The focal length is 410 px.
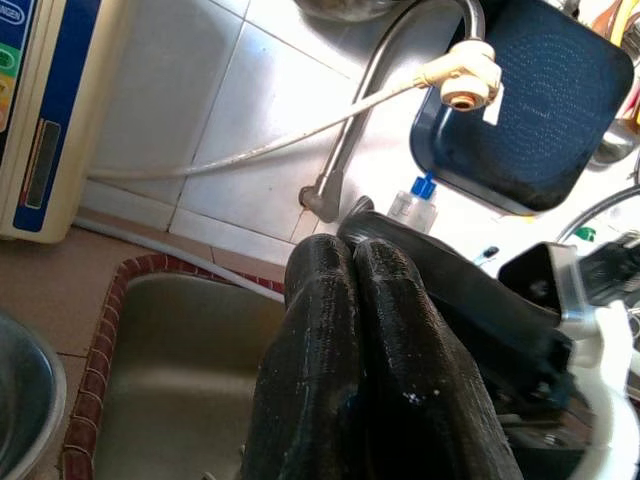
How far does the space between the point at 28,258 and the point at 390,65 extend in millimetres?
469

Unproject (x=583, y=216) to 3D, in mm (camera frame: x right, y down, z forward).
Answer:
(468, -41, 708)

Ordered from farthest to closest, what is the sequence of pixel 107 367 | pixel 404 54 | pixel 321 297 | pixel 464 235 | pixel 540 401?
pixel 464 235 → pixel 404 54 → pixel 107 367 → pixel 540 401 → pixel 321 297

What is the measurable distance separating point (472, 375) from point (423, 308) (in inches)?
0.50

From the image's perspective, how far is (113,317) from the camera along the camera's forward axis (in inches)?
12.63

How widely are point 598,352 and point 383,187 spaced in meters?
0.472

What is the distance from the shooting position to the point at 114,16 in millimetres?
287

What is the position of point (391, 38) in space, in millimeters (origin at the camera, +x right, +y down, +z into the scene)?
(90, -258, 511)

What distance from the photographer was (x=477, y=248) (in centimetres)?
64.6

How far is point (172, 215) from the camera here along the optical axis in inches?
20.29

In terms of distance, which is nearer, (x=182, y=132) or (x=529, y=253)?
(x=529, y=253)

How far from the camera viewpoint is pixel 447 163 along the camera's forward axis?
1.926 feet

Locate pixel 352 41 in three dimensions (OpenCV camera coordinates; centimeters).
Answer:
(4.1, -26.2, 52.7)

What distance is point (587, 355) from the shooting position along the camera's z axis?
165 mm

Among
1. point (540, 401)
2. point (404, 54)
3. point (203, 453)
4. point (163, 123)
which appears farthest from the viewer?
point (404, 54)

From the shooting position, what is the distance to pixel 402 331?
6.2 centimetres

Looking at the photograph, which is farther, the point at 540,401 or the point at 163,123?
the point at 163,123

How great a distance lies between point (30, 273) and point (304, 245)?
0.319 meters

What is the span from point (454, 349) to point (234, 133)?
1.607 feet

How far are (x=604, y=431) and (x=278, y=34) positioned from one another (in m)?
0.503

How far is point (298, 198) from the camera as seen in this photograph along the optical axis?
22.49 inches

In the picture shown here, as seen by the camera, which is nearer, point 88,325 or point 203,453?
point 88,325

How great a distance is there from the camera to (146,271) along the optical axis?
422 millimetres
